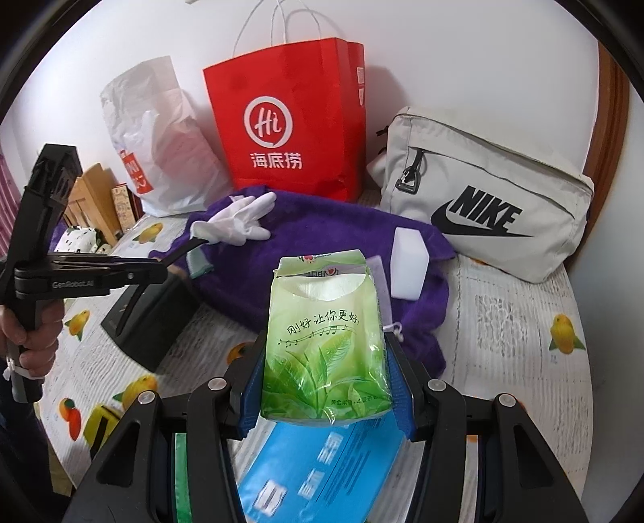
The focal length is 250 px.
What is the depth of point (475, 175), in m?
0.25
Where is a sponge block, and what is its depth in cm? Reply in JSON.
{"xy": [410, 256], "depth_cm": 22.9}
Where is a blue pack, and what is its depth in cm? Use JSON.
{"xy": [309, 474], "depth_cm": 12.0}
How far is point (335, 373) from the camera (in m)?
0.09
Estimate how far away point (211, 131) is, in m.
0.44
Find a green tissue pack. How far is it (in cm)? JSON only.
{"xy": [325, 375], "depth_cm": 9.2}
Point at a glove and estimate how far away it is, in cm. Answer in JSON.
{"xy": [236, 224], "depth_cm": 33.1}
